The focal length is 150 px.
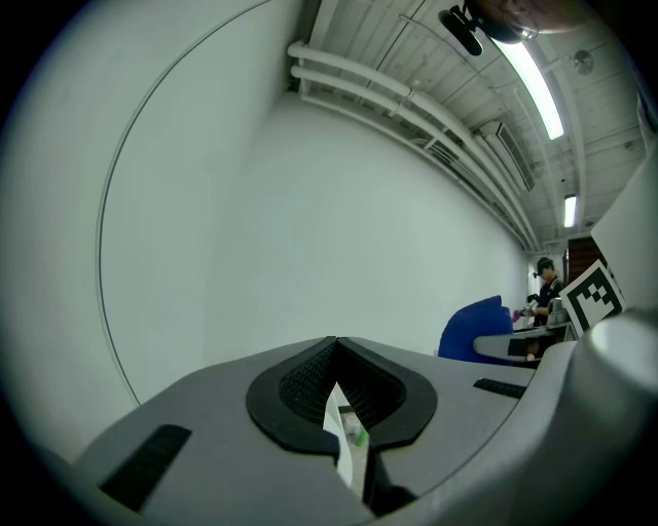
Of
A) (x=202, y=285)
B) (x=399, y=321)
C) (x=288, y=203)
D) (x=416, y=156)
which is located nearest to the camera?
(x=202, y=285)

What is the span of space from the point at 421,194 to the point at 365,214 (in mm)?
762

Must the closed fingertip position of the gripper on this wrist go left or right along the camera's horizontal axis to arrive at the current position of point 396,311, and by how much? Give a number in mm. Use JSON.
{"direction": "right", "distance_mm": 536}

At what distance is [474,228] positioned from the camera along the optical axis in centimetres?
170.0

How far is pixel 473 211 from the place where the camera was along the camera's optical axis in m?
1.739

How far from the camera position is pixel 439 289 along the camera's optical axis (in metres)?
1.393

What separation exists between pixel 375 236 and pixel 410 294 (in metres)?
0.605

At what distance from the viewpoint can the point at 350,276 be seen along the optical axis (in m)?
1.121

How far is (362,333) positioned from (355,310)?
0.197 m

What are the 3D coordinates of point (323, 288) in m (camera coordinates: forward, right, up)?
(1.059, -0.057, -0.182)

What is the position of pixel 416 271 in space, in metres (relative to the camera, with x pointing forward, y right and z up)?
(1.312, 0.777, -0.090)

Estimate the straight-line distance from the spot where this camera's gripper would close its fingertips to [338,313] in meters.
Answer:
1.021

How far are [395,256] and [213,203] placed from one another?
4.457 feet

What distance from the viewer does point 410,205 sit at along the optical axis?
4.430 feet

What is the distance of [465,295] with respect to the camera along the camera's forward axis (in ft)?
5.037

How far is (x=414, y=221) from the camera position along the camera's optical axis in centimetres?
135.0

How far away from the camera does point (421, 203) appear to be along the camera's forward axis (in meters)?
1.399

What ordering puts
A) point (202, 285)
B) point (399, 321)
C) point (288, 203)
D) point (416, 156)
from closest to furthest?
point (202, 285)
point (288, 203)
point (399, 321)
point (416, 156)

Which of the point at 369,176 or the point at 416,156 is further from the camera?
the point at 416,156

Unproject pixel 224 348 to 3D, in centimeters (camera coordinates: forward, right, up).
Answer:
(83.5, -71.3, -58.1)

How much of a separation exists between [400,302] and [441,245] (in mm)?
810

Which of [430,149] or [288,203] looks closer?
[288,203]

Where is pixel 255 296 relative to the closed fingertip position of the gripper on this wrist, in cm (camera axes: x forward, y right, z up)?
(81.6, -49.7, -16.9)

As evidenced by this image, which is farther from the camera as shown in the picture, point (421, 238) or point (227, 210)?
point (421, 238)

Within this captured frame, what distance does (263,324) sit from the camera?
3.043 feet

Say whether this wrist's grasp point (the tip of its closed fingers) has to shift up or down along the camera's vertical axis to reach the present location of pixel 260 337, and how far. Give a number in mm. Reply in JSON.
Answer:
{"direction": "down", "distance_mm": 447}

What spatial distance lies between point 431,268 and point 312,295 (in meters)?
1.171
